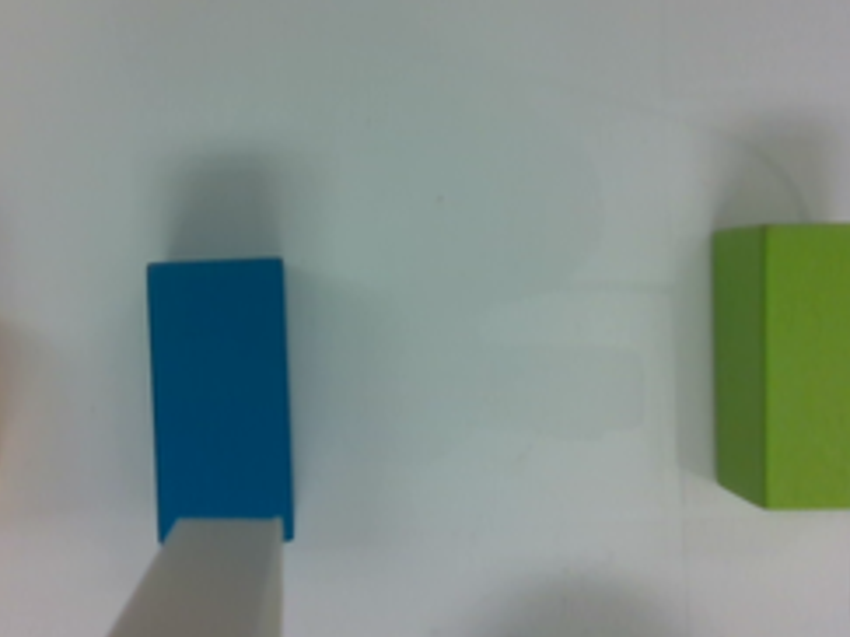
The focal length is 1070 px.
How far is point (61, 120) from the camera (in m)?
0.254
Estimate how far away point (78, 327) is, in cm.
25.3
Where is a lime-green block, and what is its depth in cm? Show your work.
Pixel: (802, 365)
Edges: (801, 225), (801, 509)
Size in the image = 509 - 225 = 284 px
Real size: about 6.0 cm
Depth = focal length * real size / size in the image = 1070 * 6.0 / 284 = 22.6 cm
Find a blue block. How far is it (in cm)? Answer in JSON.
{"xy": [222, 393], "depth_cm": 22.6}
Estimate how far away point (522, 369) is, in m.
0.253
